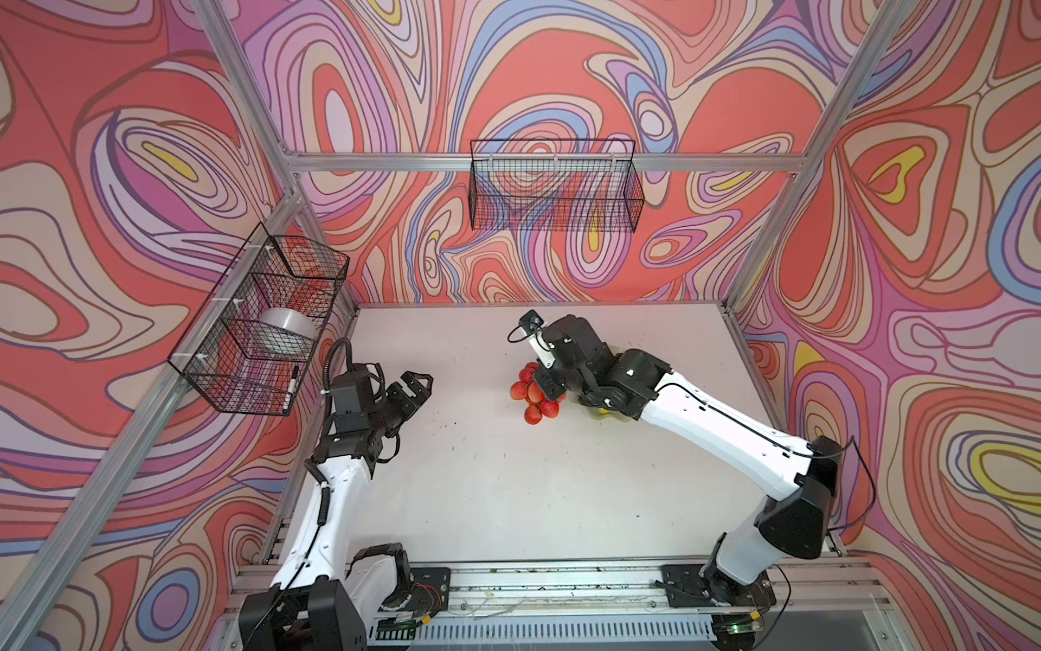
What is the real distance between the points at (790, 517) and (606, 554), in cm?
48.0
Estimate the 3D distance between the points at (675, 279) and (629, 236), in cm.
23.4
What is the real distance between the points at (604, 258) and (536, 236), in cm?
21.7
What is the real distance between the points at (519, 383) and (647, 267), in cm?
61.9
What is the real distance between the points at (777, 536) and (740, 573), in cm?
19.7
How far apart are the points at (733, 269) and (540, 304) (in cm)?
59.5
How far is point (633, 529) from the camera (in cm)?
82.6
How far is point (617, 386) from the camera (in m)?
0.504
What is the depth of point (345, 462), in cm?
54.8
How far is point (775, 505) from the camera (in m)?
0.479
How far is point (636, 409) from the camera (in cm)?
50.9
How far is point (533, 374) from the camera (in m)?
0.649
